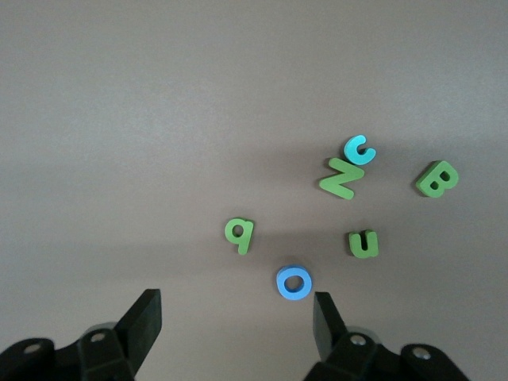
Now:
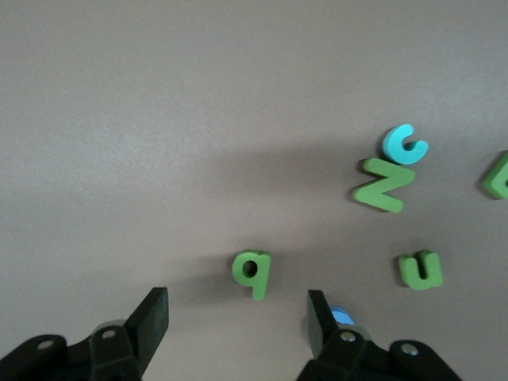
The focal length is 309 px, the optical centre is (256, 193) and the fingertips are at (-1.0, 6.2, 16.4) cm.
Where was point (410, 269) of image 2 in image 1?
[355, 242]
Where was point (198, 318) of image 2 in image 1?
[196, 264]
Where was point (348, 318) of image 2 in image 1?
[308, 275]
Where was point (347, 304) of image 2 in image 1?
[308, 265]
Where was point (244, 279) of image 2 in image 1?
[233, 238]
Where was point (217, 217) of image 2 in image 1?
[217, 191]
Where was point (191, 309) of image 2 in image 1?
[191, 257]
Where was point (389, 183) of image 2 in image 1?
[345, 177]
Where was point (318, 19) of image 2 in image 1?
[304, 50]
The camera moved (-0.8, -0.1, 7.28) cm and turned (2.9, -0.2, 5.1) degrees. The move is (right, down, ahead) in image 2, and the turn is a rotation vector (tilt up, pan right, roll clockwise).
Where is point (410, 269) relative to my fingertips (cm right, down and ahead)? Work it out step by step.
In image 1: (355, 242)
Lens distortion: small
With the camera's turn undone = (355, 242) rotated by (-2.9, 0.2, -5.1) degrees = (362, 249)
Parallax in x = 362 - 410 = -48 px
Pixels from centre = 362 - 256 = 106 px
Depth = (focal length * move right - pixels from centre * move ahead) / parallax = (309 * (-0.8) - 106 * 7.28) / (-48) = (-247.2 - 771.68) / (-48) = -1018.88 / (-48) = 21.2 cm
Right of the camera = (x - centre x) * depth / focal length = (410 - 256) * 21.2 / 309 = 10.6 cm
Down from the camera = (y - centre y) * depth / focal length = (269 - 193) * 21.2 / 309 = 5.2 cm
Offset = (right, down, depth) - fingertips = (10.6, 5.2, 21.2) - (-1.0, 6.2, 16.4) = (11.6, -1.0, 4.8) cm
Between the fingers? no
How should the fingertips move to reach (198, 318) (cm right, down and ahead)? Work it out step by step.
In image 1: (196, 264)
Lens distortion: small
With the camera's turn undone = (196, 264) rotated by (-2.9, 0.2, -5.1) degrees = (204, 286)
Parallax in y = 286 - 318 = -32 px
Pixels from centre = 286 - 193 = 93 px
Depth = (focal length * move down - pixels from centre * move ahead) / parallax = (309 * (-0.1) - 93 * 7.28) / (-32) = (-30.9 - 677.04) / (-32) = -707.94 / (-32) = 22.1 cm
Right of the camera = (x - centre x) * depth / focal length = (198 - 256) * 22.1 / 309 = -4.1 cm
Down from the camera = (y - centre y) * depth / focal length = (318 - 193) * 22.1 / 309 = 8.9 cm
Offset = (right, down, depth) - fingertips = (-4.1, 8.9, 22.1) - (-1.0, 6.2, 16.4) = (-3.1, 2.7, 5.7) cm
Between the fingers? no
